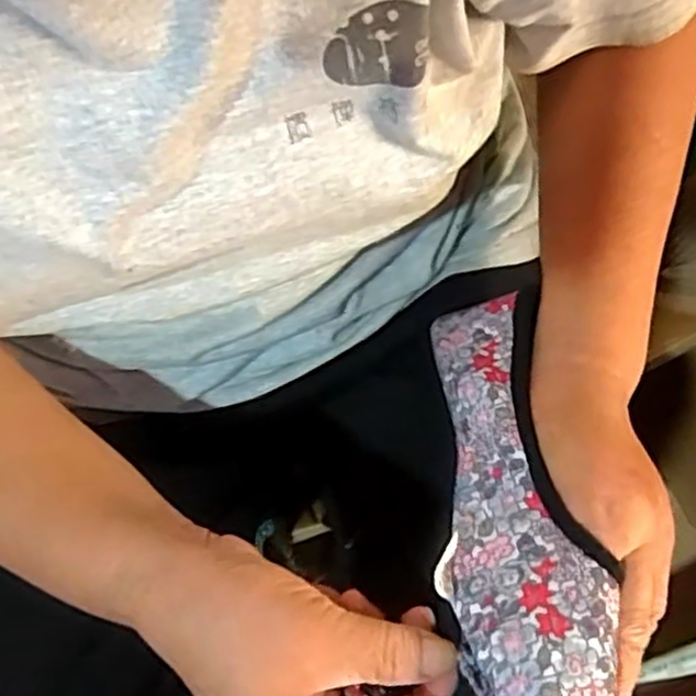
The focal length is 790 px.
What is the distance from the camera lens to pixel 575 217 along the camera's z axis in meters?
0.382

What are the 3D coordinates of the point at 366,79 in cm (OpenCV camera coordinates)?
(0.7, -9.7, 28.9)

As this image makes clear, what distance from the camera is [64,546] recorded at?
1.000 feet

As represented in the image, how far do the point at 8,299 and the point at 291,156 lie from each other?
5.44 inches

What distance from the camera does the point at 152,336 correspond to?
1.374 ft

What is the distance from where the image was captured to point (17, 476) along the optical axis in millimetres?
317

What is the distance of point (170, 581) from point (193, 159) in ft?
0.524

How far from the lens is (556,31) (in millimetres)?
338

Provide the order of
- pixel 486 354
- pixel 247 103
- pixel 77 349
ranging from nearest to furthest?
pixel 247 103
pixel 486 354
pixel 77 349

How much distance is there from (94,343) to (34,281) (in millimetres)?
93

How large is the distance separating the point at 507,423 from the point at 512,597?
3.09 inches

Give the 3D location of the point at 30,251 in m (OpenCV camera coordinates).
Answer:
(-0.123, -0.037, 0.312)

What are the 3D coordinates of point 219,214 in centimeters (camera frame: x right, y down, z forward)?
(-5.2, -5.4, 32.6)

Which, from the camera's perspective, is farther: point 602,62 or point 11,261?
point 602,62

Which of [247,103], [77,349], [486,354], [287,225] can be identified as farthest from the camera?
[77,349]

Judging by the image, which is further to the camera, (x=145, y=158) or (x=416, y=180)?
(x=416, y=180)

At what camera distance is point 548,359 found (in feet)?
1.199

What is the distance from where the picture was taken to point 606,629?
29.3 cm

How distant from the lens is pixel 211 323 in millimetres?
416

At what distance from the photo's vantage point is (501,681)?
284 millimetres

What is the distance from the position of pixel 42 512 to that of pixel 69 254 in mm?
101

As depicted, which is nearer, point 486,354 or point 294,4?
point 294,4

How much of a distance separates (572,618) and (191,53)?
24.2cm
